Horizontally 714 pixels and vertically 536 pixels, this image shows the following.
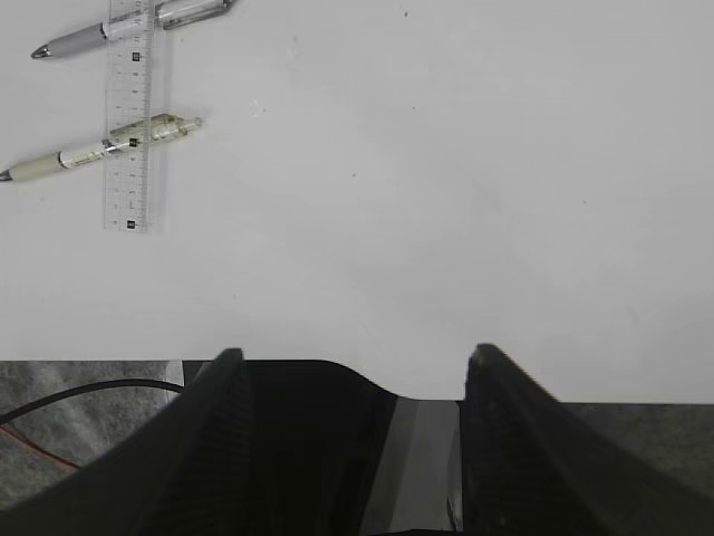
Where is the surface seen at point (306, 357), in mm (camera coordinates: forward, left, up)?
(343, 33, -70)

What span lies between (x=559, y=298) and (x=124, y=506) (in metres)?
0.280

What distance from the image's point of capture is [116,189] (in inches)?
13.46

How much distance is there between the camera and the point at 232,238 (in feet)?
1.124

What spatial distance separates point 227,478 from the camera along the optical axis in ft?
0.325

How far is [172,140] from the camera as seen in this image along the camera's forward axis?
1.120 feet

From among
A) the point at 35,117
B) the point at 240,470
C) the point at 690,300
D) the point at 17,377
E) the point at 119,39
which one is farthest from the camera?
the point at 17,377

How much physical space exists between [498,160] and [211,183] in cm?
17.3

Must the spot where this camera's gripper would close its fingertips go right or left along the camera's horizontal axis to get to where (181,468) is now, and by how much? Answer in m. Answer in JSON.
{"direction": "left", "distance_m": 0.023}

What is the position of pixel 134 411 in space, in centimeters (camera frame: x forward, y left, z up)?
(138.2, 56.3, -41.3)

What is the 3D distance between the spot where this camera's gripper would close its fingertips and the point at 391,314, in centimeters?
20.9

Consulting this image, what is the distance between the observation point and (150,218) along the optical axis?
352mm

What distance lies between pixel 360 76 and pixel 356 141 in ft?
0.119

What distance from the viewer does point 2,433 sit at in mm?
1479

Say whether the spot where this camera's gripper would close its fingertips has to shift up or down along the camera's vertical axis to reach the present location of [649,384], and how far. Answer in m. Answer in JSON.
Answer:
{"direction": "down", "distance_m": 0.051}

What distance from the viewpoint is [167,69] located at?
337 millimetres

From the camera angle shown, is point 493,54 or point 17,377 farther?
point 17,377

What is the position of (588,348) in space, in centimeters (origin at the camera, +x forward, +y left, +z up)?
(30.8, -12.8, -5.7)

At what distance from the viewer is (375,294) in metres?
0.329

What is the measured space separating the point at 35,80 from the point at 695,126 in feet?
1.284

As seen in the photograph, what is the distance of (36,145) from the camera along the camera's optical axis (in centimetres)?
36.2

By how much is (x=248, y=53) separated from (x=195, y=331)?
0.580ft

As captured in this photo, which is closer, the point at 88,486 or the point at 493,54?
the point at 88,486

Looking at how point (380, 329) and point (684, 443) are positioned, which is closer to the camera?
point (380, 329)

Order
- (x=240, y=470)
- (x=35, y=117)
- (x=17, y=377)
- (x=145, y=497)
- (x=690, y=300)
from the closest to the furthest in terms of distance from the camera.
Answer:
(x=145, y=497), (x=240, y=470), (x=690, y=300), (x=35, y=117), (x=17, y=377)

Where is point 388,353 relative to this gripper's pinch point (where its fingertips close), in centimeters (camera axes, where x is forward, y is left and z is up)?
(21.1, -1.9, -3.9)

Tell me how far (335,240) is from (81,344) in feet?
0.636
